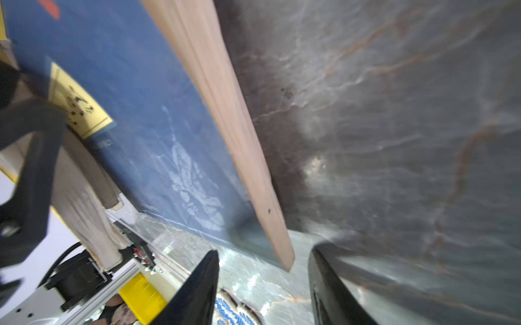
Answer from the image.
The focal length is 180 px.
Q: Please give the three-axis offset from the jaws to the blue board at (161, 151).
A: 4.2 centimeters left, 5.4 centimeters up, 1.0 centimeters forward
